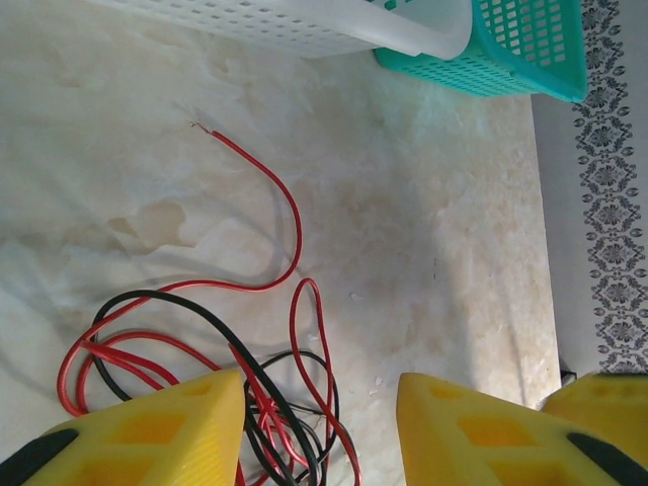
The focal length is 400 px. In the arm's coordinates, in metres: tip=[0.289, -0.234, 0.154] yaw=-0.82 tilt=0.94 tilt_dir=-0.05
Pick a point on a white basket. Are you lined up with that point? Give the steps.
White basket: at (314, 34)
Going straight down, the gripper lands at: (120, 345)
Offset right in the image ~ 0.072 m
Offset up in the image ~ 0.171 m
Image right, in the arm's axes = (cos(yaw), sin(yaw)) = (cos(-0.82), sin(-0.82)) = (0.682, -0.731)
Image up, in the arm's axes = (-sin(yaw), cos(yaw)) = (0.731, 0.682)
Move = offset right * image right + offset up * image up = 0.072 * (0.682, -0.731) + 0.171 * (0.731, 0.682) = (0.174, 0.064) m
New position = tip + move = (0.289, -0.234) + (0.174, 0.064) = (0.463, -0.170) m
Distance to move = sqrt(0.174**2 + 0.064**2) = 0.185 m
Lined up (within 0.02 m)? 0.185 >= 0.02, so no
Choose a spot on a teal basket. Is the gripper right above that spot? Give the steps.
Teal basket: at (507, 65)
Going straight down, the gripper lands at: (120, 345)
Offset right in the image ~ 0.206 m
Offset up in the image ~ 0.187 m
Image right, in the arm's axes = (cos(yaw), sin(yaw)) = (cos(-0.82), sin(-0.82)) = (0.682, -0.731)
Image up, in the arm's axes = (-sin(yaw), cos(yaw)) = (0.731, 0.682)
Move = offset right * image right + offset up * image up = 0.206 * (0.682, -0.731) + 0.187 * (0.731, 0.682) = (0.277, -0.023) m
New position = tip + move = (0.289, -0.234) + (0.277, -0.023) = (0.566, -0.257) m
Distance to move = sqrt(0.277**2 + (-0.023)**2) = 0.278 m
Lined up (within 0.02 m)? 0.278 >= 0.02, so no
